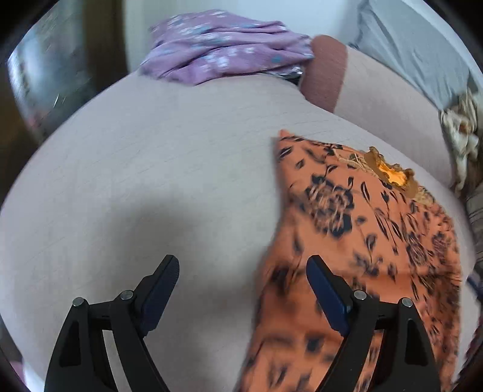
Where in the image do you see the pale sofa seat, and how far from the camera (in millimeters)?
(150, 165), 188 millimeters

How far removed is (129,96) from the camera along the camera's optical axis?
27.8cm

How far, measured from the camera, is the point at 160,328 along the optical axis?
109 mm

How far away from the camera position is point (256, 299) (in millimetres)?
133

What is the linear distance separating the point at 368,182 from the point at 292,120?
0.534 ft

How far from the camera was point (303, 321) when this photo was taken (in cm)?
11.5

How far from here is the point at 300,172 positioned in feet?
0.630

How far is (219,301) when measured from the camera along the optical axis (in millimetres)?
129

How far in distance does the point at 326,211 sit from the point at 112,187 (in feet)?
0.740

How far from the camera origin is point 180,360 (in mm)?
97

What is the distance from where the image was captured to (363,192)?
0.195 metres

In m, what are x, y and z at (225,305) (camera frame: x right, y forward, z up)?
(-0.011, 0.128, -0.076)

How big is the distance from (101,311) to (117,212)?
121 millimetres

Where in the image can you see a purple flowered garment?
[223, 45]

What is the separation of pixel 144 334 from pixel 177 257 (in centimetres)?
8.9

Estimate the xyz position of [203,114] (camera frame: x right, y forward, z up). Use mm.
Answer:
(-56, 254, 137)

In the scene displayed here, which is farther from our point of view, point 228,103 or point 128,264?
point 228,103

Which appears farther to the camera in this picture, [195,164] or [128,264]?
[195,164]

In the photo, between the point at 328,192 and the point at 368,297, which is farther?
the point at 328,192
